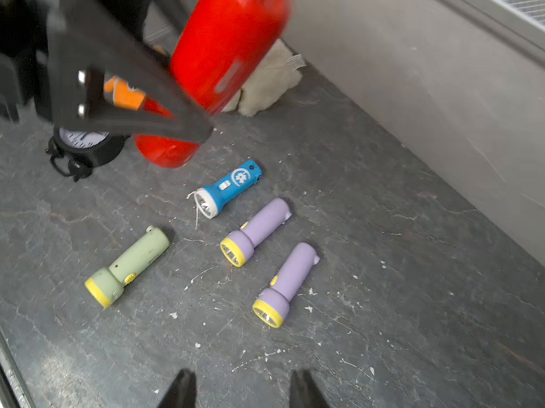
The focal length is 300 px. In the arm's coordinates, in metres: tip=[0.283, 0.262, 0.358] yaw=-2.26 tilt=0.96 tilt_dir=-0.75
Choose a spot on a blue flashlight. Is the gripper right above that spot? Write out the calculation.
Blue flashlight: pixel (213, 196)
Spot straight below the gripper: (223, 382)
Gap right in the image ≈ -0.029 m
Gap up in the image ≈ 0.235 m
Image right, in the arm's axes = (cos(yaw), sin(yaw)) = (cos(-2.26), sin(-2.26)) = (-0.636, -0.772)
Image up, in the arm's axes = (-sin(yaw), cos(yaw)) = (0.772, -0.636)
Move = gap right × image right + gap up × image up = -0.029 × (-0.636, -0.772) + 0.235 × (0.772, -0.636) = (0.200, -0.127) m
Target = tip + move = (0.283, 0.262) + (0.200, -0.127) = (0.483, 0.135) m
Length of the move = √(0.200² + (-0.127)²) = 0.237 m
Lined up (within 0.02 m)? 0.237 ≥ 0.02, so no
